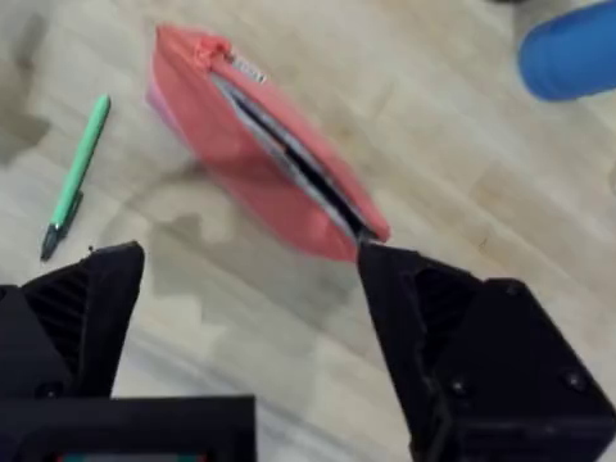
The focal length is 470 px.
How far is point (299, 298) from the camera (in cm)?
42.6
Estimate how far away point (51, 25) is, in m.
0.369
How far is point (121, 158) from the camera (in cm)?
38.9
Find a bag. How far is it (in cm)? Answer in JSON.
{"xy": [272, 161], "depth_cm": 31.7}
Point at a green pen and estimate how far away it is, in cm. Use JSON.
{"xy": [67, 207], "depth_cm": 38.0}
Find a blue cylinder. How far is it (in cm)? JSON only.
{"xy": [585, 53], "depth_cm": 36.7}
